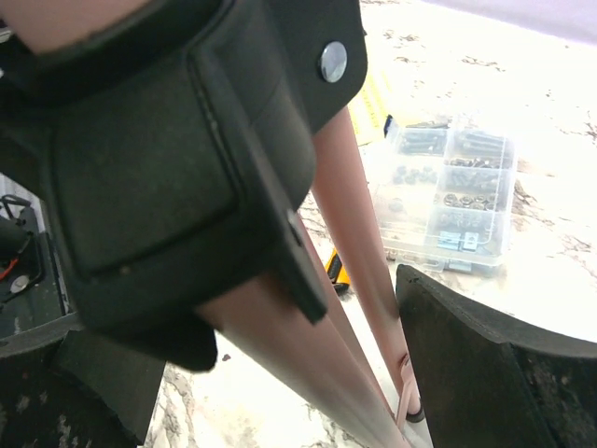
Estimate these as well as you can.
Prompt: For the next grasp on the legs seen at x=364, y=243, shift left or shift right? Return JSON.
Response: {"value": "right"}

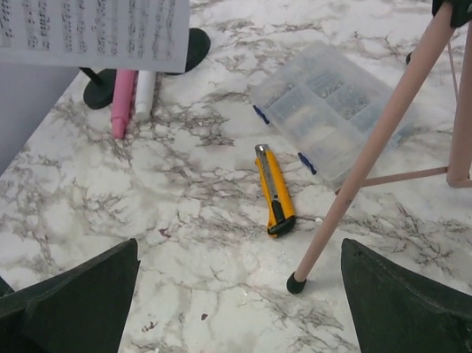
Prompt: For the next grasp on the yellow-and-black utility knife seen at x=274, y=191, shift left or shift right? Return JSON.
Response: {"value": "right"}

